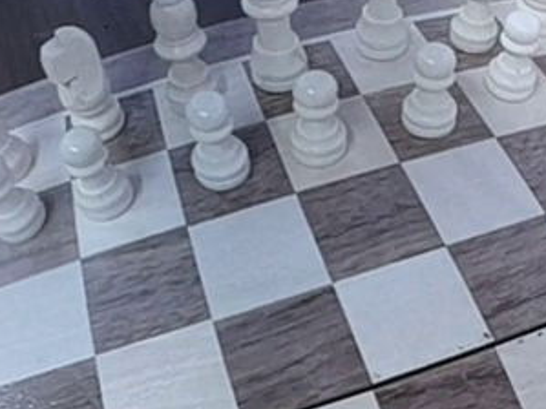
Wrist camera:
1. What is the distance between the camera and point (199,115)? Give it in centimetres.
Point (199,115) sits about 15.4 centimetres away.
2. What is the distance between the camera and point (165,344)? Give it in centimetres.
Point (165,344) sits about 14.5 centimetres away.
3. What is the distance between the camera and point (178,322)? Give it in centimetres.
Point (178,322) sits about 14.8 centimetres away.
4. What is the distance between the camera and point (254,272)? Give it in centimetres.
Point (254,272) sits about 15.4 centimetres away.
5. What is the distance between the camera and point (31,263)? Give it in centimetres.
Point (31,263) sits about 16.4 centimetres away.
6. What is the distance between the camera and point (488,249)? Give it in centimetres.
Point (488,249) sits about 15.1 centimetres away.
